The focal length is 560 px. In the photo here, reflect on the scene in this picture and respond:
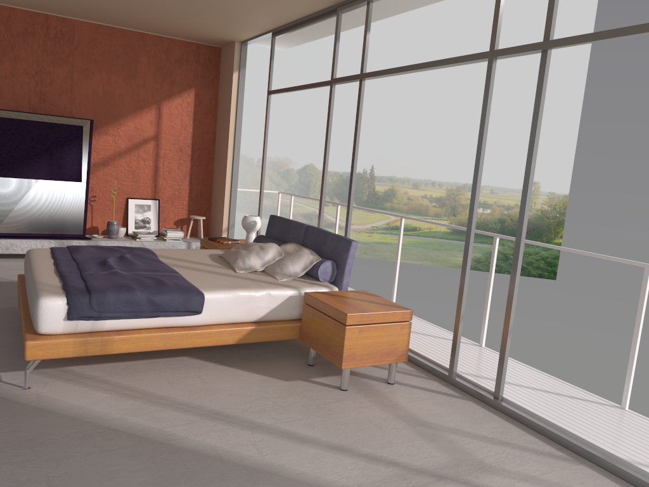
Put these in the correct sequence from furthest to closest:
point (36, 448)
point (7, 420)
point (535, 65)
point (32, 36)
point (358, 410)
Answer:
point (535, 65) > point (32, 36) > point (358, 410) > point (7, 420) > point (36, 448)

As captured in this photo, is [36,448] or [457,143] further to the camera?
[457,143]

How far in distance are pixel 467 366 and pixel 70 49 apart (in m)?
6.48

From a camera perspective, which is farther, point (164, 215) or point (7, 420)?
point (164, 215)

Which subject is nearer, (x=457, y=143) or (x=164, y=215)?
(x=164, y=215)

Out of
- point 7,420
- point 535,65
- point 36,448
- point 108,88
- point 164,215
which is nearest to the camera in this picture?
point 36,448

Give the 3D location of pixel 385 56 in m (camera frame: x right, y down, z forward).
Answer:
(2.58, -7.99, 23.96)

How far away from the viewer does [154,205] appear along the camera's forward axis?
8300mm

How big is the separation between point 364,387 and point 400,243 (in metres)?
2.33

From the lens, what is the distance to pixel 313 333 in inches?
164

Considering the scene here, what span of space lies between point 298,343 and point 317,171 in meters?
20.6

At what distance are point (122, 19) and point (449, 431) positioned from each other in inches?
256

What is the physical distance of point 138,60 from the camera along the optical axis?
789cm

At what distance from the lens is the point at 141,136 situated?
8.08 m

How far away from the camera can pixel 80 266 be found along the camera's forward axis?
4.33 metres

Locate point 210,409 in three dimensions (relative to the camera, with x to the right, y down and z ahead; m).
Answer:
(-0.70, 1.01, 3.43)

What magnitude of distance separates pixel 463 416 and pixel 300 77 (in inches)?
895

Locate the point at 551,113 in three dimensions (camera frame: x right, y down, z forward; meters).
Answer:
(9.30, -5.35, 23.08)

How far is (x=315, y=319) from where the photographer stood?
414 cm

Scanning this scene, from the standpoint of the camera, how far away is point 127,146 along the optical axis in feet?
26.3

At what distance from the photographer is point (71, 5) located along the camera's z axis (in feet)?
22.2

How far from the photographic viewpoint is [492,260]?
16.0 ft

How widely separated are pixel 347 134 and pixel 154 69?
674 inches
